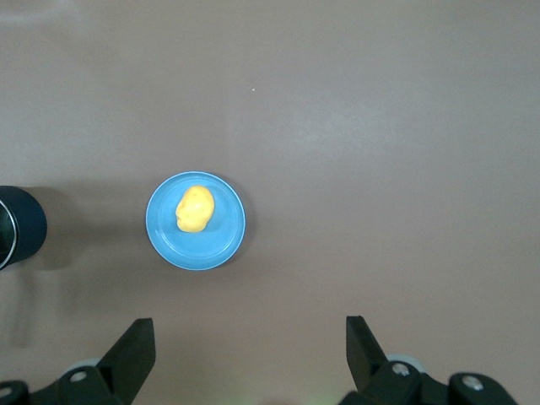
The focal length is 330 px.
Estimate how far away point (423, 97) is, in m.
0.636
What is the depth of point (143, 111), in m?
0.649
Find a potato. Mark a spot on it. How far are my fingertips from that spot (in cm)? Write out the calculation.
Where the fingertips would meet: pixel (250, 322), depth: about 16.4 cm
Potato: pixel (195, 210), depth: about 60.4 cm
Forward = object depth - fingertip depth = 60.4 - 16.4 = 44.0 cm
Right of the fingertips: about -13.1 cm
Down from the fingertips: about -4.7 cm
Distance = sqrt(forward^2 + right^2 + down^2) = sqrt(44.0^2 + (-13.1)^2 + (-4.7)^2) = 46.1 cm
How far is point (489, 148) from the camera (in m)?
0.644
